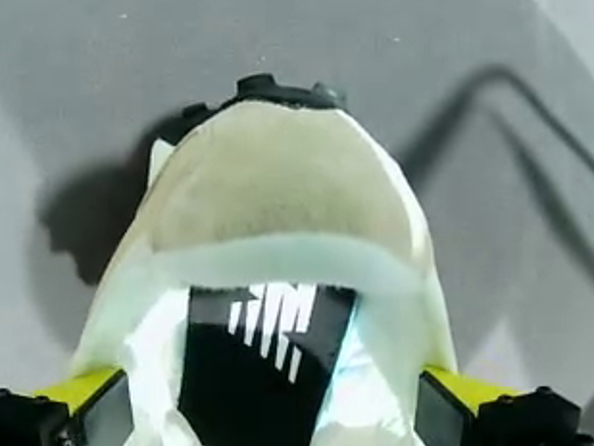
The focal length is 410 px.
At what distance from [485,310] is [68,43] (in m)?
0.250

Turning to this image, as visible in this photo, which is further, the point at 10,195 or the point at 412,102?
the point at 412,102

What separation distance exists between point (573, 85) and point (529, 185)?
7.7 cm

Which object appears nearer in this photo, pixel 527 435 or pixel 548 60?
pixel 527 435

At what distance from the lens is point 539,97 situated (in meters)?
0.197

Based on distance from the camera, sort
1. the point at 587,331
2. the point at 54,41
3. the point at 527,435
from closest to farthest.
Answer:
the point at 527,435 < the point at 54,41 < the point at 587,331

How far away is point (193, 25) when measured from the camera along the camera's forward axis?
156mm

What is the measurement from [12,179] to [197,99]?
91 mm

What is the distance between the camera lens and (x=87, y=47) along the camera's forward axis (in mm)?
148

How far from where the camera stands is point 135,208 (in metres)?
0.163

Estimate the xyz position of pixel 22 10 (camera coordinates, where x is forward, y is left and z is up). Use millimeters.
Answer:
(137, 124, 99)

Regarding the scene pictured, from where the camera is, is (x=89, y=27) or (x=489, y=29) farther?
(x=489, y=29)

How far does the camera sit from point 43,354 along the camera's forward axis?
0.163m

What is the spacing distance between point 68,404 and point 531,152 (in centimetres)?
23.7

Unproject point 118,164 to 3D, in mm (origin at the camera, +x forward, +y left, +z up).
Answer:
(159, 75, 25)

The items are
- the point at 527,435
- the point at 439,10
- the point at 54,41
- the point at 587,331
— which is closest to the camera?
the point at 527,435

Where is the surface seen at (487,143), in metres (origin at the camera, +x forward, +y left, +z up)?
(0.193, -0.099, 0.041)

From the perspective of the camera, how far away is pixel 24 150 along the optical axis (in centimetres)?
14.8

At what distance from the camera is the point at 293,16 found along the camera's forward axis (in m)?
0.164

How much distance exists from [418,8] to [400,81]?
0.041 metres

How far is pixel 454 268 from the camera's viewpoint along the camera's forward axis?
200mm

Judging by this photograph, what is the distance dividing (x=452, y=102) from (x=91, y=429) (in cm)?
19.7

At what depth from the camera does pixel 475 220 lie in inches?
7.81
